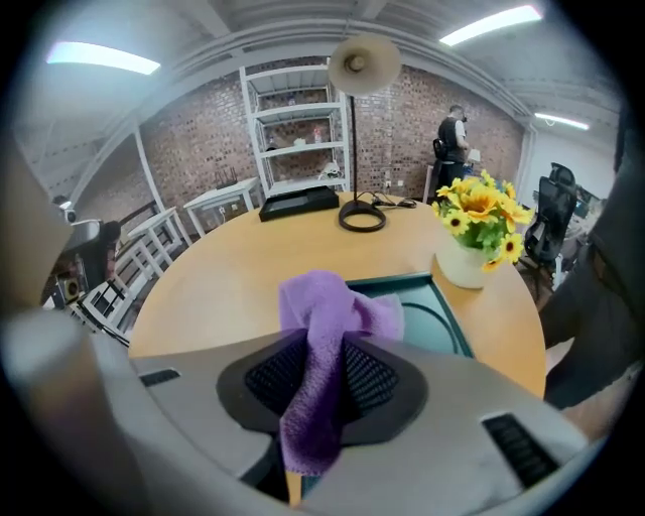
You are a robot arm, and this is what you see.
**What's the depth of the surface at (336, 221) in this frame?
1: 47.0 cm
2: 130.2 cm
3: 78.3 cm**
1

**Depth estimate for the surface at (256, 294), please.
1: 42.9 cm
2: 16.7 cm
3: 10.4 cm
4: 26.8 cm**
4

**I'd like the distance from the camera to the surface at (191, 337).
1: 91.4 cm
2: 19.6 cm
3: 42.3 cm
4: 197.3 cm**
2

**I'd like the distance from the camera to the surface at (306, 122).
1: 117.6 cm
2: 172.0 cm
3: 80.3 cm
4: 54.9 cm**
2

**How far apart are the surface at (306, 122) and the surface at (191, 337) in real space, point to point?
1: 249.8 cm
2: 139.3 cm**
1

**In this picture, how far from the camera is the surface at (319, 117)?
1: 70.6 cm
2: 108.7 cm
3: 167.4 cm**
3

**What's the spatial distance between the surface at (256, 294) and the surface at (319, 117)?
1: 241.2 cm
2: 433.0 cm
3: 777.6 cm
4: 1396.2 cm**
1

